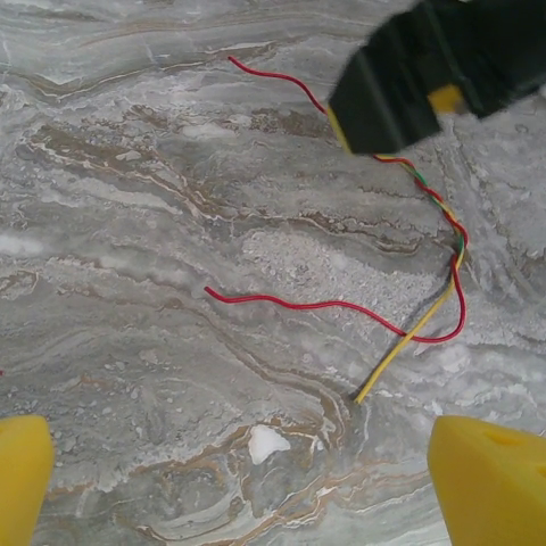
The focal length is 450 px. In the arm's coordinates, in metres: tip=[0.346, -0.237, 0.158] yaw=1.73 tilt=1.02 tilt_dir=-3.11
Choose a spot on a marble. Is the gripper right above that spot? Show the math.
Marble: pixel (76, 167)
Where the gripper would land: (183, 501)
Gap right in the image ≈ -0.082 m
Gap up in the image ≈ 0.194 m
Image right, in the arm's axes = (cos(yaw), sin(yaw)) = (cos(1.73), sin(1.73)) = (-0.159, 0.987)
Image up, in the arm's axes = (-sin(yaw), cos(yaw)) = (-0.987, -0.159)
Move = gap right * image right + gap up * image up = -0.082 * (-0.159, 0.987) + 0.194 * (-0.987, -0.159) = (-0.178, -0.112) m
New position = tip + move = (0.346, -0.237) + (-0.178, -0.112) = (0.168, -0.349) m
Length of the move = sqrt((-0.178)^2 + (-0.112)^2) = 0.210 m
Lined up (within 0.02 m)? 0.210 >= 0.02, so no
